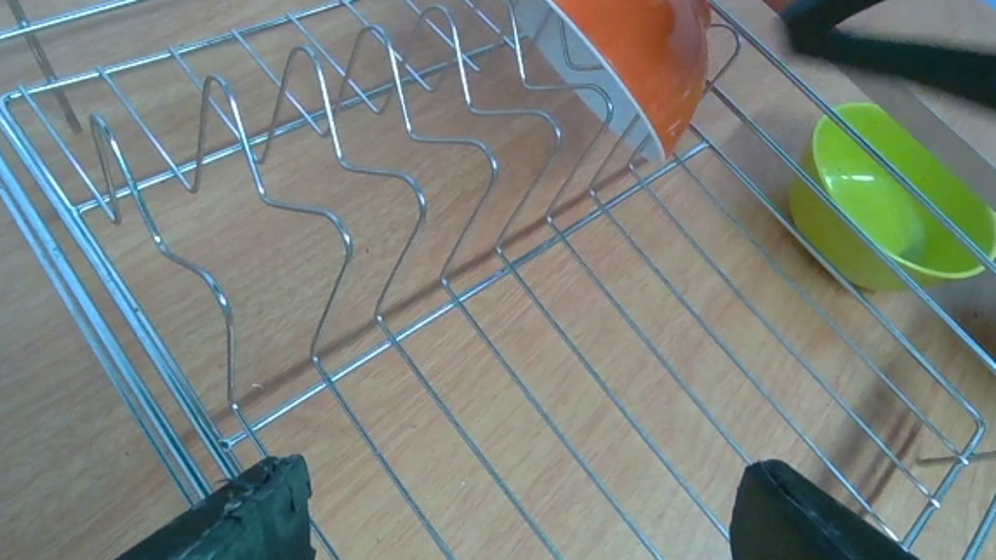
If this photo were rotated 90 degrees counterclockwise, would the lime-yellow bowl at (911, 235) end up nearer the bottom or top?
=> Top.
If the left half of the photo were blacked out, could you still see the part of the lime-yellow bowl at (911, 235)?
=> Yes.
